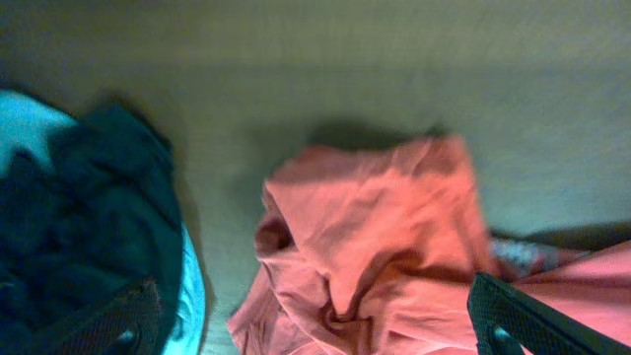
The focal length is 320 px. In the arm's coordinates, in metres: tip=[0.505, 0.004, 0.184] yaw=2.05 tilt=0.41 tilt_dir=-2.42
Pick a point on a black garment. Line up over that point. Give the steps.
Black garment: pixel (91, 218)
Spot straight below the gripper: (335, 213)
Offset right in the picture: about -0.214 m
Offset up in the picture: about -0.014 m
Picture right, in the arm's axes = (cos(yaw), sin(yaw)) = (cos(2.05), sin(2.05)) = (-0.461, 0.887)
Picture up, in the arm's axes = (-sin(yaw), cos(yaw)) = (-0.887, -0.461)
Move = offset right * picture right + offset up * picture up = -0.214 * (-0.461, 0.887) + (-0.014) * (-0.887, -0.461) = (0.111, -0.183) m
Goal = tip + move = (0.505, 0.004) + (0.111, -0.183) = (0.616, -0.179) m
Length of the move = sqrt(0.111^2 + (-0.183)^2) = 0.214 m
Lined up to begin with (within 0.02 m)? 0.214 >= 0.02, so no
